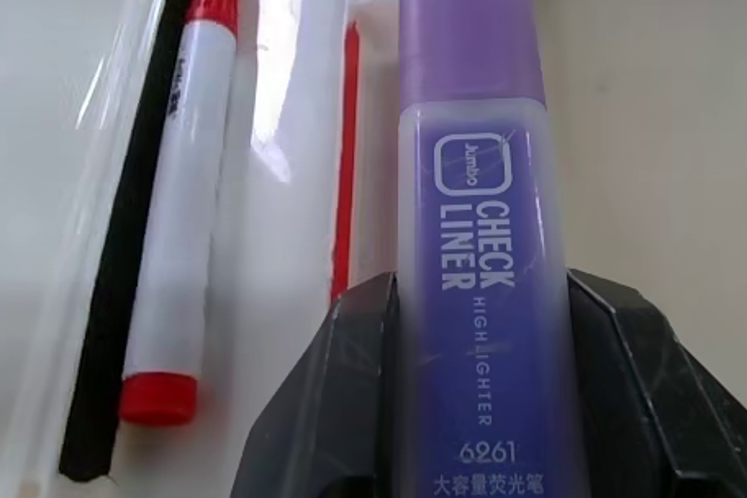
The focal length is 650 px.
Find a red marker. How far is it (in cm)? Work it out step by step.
Location: (182, 177)
Edges: (154, 182), (216, 189)
Apparent size = sqrt((216 - 154)^2 + (189 - 182)^2) = 62 px
True size: about 1.3 cm
Depth = focal length * true size / apparent size = 650 * 1.3 / 62 = 13.6 cm
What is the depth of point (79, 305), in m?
0.126
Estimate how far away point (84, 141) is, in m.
0.144
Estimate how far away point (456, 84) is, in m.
0.102
